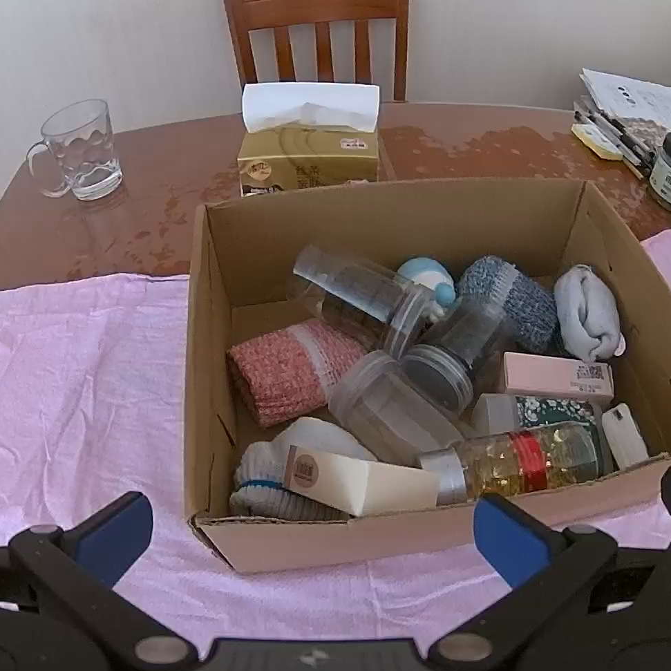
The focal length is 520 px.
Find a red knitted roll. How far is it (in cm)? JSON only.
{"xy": [281, 365], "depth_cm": 32.9}
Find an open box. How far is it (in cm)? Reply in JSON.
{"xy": [665, 354], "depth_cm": 27.5}
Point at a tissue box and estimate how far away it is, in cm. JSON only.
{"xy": [309, 157], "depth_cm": 43.7}
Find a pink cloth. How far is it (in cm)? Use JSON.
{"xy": [42, 382], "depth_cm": 37.0}
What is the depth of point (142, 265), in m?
0.45
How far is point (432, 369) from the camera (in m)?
0.31
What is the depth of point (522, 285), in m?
0.35
